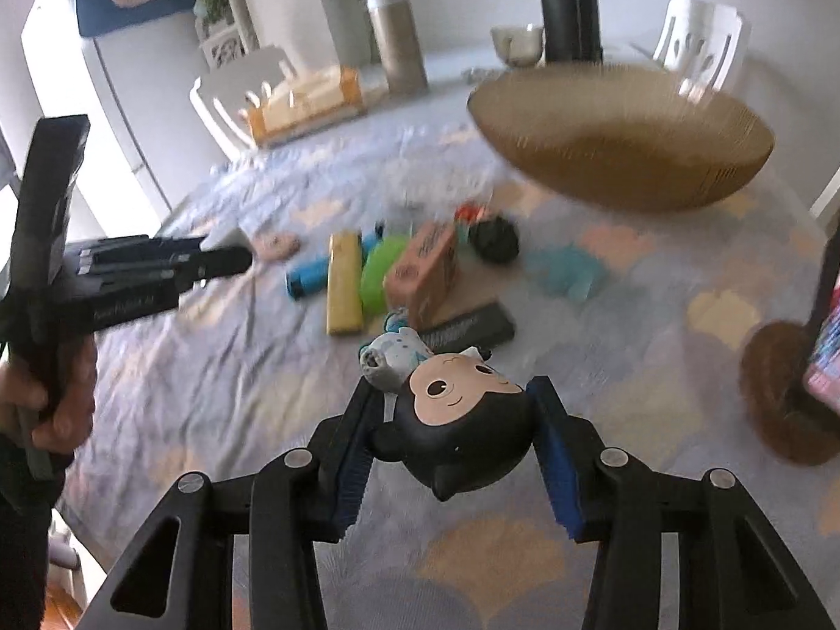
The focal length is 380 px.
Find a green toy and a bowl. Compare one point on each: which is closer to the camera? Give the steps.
Green toy: pixel (390, 249), depth ≈ 22.4 cm
Bowl: pixel (519, 47), depth ≈ 57.3 cm
Comparison: 22.4 < 57.3
Answer: green toy
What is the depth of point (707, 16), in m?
0.49
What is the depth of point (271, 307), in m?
0.26
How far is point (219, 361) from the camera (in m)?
0.23
